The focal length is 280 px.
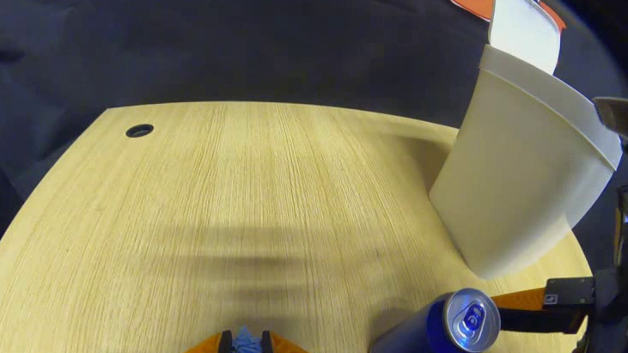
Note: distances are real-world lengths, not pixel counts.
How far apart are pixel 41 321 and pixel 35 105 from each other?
49.9cm

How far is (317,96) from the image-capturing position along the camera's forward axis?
1.846ft

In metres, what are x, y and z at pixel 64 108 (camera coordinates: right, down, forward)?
(-0.505, -0.201, 0.393)

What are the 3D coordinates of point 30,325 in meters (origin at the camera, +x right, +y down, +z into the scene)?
(-0.280, 0.164, 0.121)

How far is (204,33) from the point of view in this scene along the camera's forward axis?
39.7cm

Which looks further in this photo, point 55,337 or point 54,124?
point 54,124

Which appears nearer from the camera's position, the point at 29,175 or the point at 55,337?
the point at 55,337

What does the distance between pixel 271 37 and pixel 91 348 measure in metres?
0.565

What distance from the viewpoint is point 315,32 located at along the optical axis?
0.442 m

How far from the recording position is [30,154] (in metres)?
0.353

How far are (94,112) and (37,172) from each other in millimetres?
209

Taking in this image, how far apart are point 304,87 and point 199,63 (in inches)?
8.29

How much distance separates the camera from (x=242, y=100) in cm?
53.5

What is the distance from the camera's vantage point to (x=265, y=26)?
1.360 feet

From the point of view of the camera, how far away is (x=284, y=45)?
1.494 feet

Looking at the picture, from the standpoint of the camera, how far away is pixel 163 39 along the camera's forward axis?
1.249 ft

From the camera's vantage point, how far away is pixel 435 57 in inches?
19.94

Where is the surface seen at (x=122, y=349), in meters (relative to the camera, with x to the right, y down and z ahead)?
(-0.160, 0.169, 0.149)

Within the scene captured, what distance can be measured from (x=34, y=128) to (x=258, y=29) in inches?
20.15

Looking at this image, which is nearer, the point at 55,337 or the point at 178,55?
the point at 55,337

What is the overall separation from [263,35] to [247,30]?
2.9 cm
